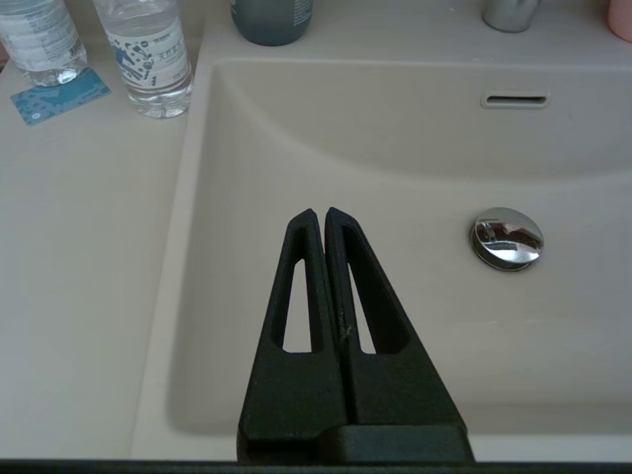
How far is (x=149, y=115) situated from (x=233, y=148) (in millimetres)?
101

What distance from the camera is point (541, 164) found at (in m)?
0.477

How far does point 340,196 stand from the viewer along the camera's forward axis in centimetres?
45.5

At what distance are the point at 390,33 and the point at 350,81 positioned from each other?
68 mm

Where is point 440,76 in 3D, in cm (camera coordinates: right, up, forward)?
(11.5, 15.1, 41.3)

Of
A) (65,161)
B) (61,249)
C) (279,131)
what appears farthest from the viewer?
(279,131)

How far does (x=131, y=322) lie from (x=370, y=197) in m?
0.274

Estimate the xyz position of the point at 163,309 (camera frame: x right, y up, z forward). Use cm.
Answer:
(-8.9, -4.2, 24.1)

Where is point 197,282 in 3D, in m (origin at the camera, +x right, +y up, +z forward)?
(-0.079, -0.030, 0.275)

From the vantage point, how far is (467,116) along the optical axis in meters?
0.440

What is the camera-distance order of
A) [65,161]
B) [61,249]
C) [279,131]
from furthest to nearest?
1. [279,131]
2. [65,161]
3. [61,249]

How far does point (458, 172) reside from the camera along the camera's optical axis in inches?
18.88

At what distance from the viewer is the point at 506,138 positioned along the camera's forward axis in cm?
45.8

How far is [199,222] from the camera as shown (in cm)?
29.1

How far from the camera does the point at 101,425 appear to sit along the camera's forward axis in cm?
25.7

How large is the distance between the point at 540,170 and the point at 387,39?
8.61 inches

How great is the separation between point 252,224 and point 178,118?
138 mm

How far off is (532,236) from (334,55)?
0.262 meters

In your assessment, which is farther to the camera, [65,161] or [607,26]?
[607,26]

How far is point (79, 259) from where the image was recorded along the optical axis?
32.3 centimetres

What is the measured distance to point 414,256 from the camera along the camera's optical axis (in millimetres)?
429

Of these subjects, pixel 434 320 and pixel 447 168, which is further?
pixel 447 168
